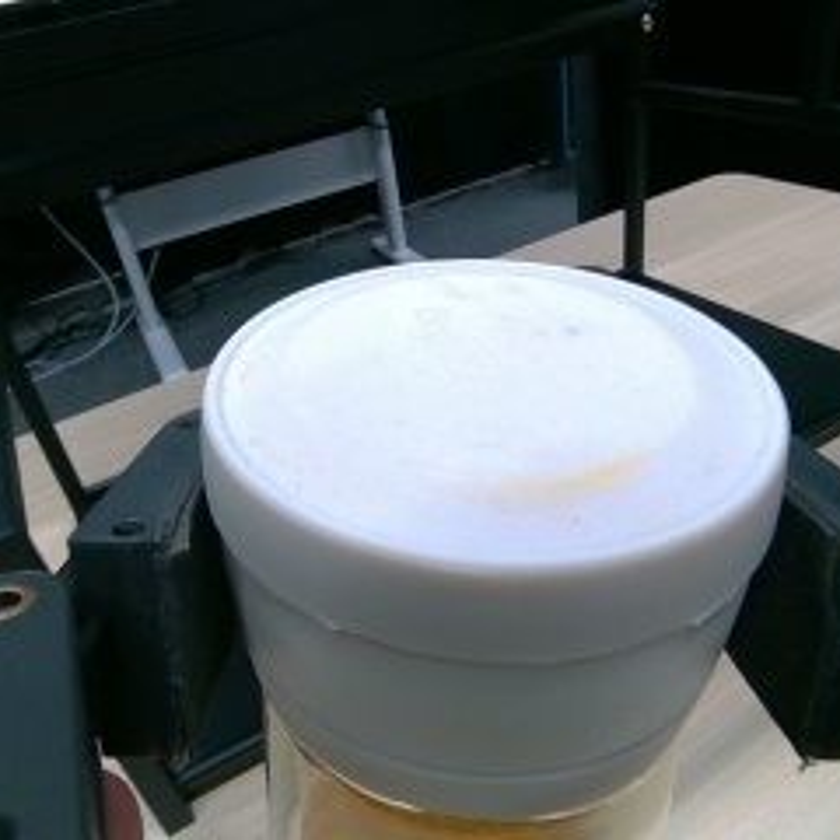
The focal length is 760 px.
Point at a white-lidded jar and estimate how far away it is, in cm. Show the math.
Pixel: (498, 428)
Endpoints: (225, 542), (768, 542)
Size in the image = 768 - 225 = 543 px
True size ~ 4.9 cm
Depth = focal length * true size / size in the image = 760 * 4.9 / 543 = 6.9 cm
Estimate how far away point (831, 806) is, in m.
0.224
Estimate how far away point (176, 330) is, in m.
2.045
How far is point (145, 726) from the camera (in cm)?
7.5
